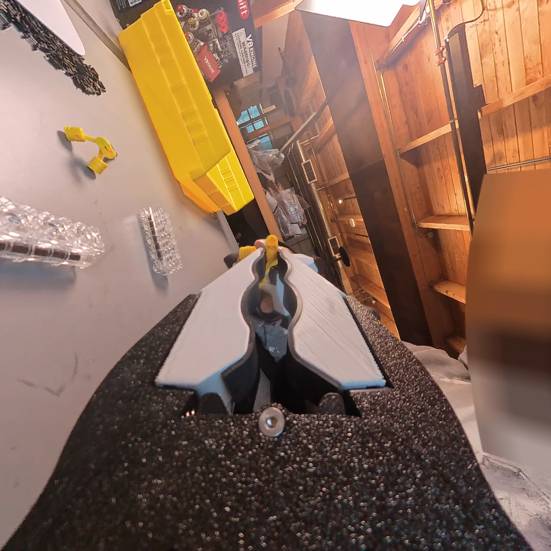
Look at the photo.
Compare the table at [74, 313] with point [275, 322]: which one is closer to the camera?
The table at [74, 313]

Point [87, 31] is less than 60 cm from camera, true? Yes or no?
Yes

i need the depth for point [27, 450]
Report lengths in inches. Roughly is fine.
3 in

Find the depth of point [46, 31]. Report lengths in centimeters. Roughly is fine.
19 cm

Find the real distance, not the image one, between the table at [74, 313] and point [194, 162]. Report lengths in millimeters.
314 mm

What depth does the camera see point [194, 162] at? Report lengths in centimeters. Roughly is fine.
37 cm

